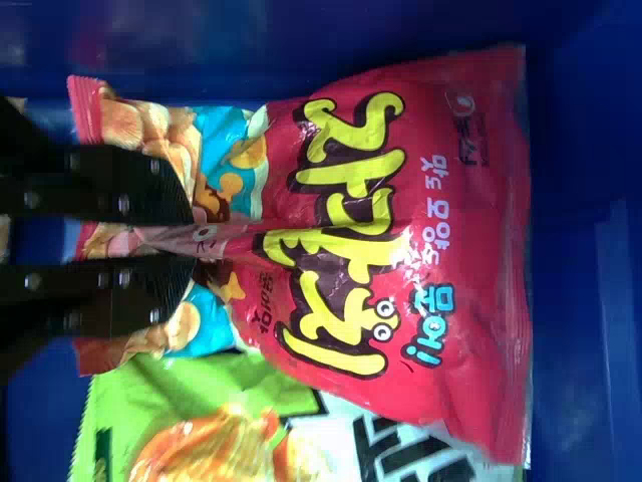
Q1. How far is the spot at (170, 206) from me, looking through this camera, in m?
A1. 0.158

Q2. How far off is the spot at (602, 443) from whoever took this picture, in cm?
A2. 16.8

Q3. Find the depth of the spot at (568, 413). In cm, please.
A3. 18.5

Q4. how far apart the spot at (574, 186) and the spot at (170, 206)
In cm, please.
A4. 17.9

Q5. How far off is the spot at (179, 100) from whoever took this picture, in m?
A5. 0.228

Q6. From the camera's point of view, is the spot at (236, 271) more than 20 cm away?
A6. No

